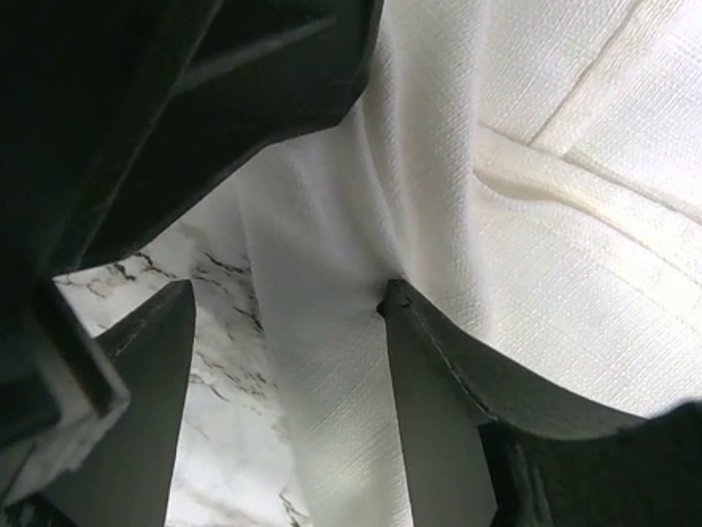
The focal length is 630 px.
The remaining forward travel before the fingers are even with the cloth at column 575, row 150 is 2.0 cm.
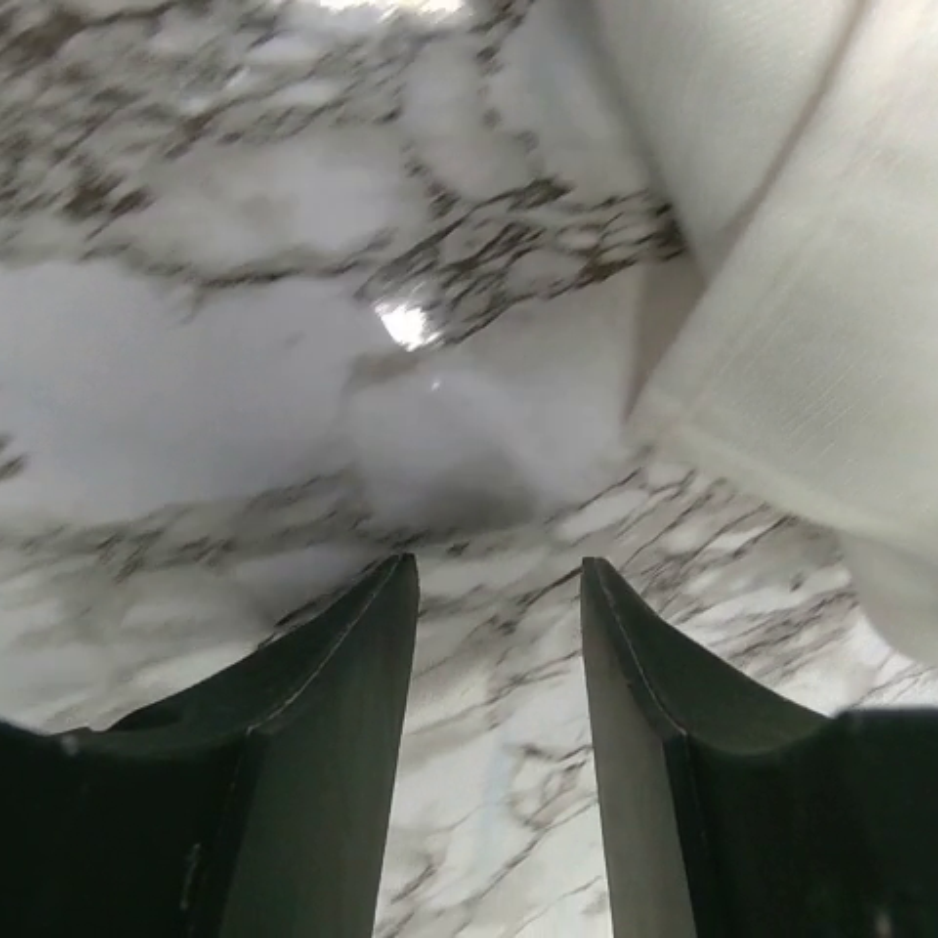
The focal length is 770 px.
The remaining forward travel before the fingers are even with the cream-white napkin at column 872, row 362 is 1.3 cm.
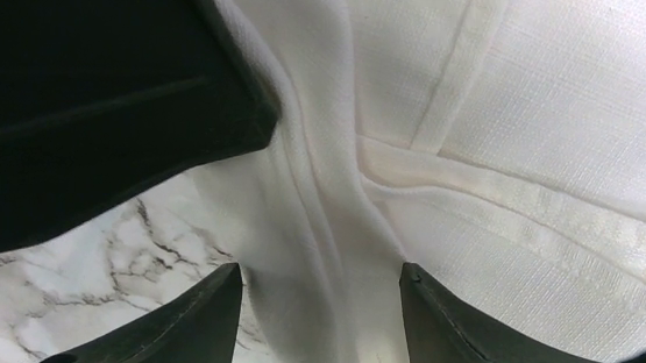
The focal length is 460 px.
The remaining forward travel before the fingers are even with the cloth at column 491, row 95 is 3.0 cm.
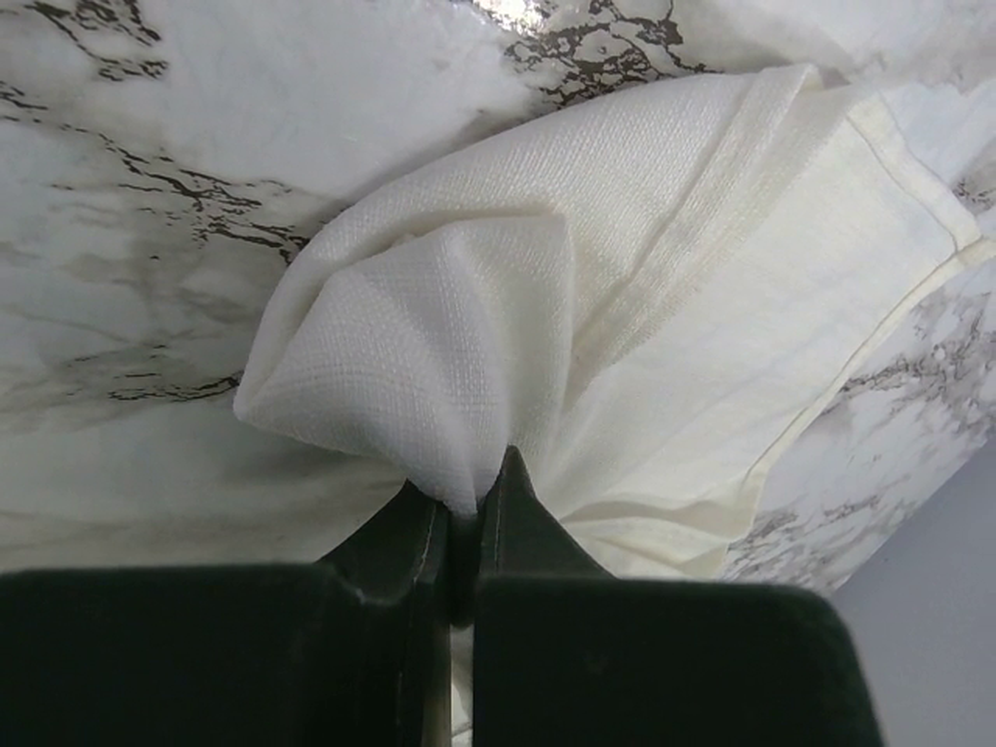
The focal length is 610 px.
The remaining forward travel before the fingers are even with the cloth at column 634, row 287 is 3.3 cm.
